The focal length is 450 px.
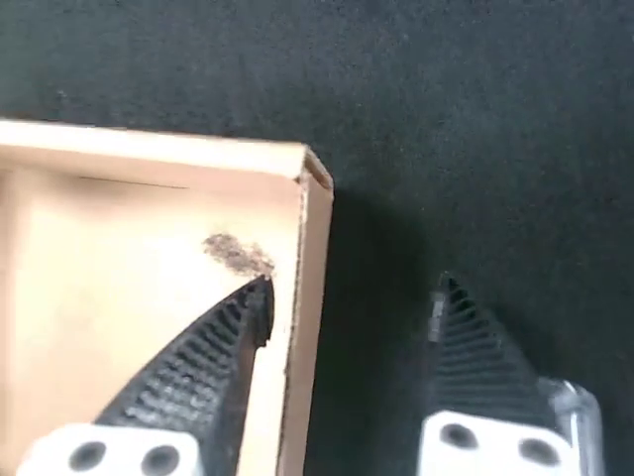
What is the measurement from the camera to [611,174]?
13.9cm

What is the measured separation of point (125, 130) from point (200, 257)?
60 mm

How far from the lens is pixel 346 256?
15.6 cm

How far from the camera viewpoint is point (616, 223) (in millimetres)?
138

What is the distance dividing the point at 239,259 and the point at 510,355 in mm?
97

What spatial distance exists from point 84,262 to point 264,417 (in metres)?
0.092

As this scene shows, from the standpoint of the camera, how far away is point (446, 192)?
15.0 centimetres

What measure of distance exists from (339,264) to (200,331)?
0.210ft

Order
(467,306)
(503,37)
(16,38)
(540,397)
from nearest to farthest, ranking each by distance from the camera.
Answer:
(540,397) → (467,306) → (503,37) → (16,38)

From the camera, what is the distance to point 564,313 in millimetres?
140

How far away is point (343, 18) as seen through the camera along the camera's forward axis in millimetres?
161

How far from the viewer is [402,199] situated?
0.153 meters

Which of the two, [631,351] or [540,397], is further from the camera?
[631,351]

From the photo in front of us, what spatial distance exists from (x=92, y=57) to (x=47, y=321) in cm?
10.8

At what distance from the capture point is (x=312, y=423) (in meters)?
0.155

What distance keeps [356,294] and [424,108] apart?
6.7 cm

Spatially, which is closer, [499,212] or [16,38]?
[499,212]

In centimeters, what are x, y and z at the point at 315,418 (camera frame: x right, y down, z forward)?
(0.2, 6.4, 15.5)

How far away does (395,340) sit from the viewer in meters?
0.150

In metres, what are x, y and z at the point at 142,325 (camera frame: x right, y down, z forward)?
(-0.064, 0.035, 0.170)

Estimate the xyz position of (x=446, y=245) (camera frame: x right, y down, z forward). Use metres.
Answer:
(0.045, 0.004, 0.149)

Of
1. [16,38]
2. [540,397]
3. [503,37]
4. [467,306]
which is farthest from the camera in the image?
[16,38]
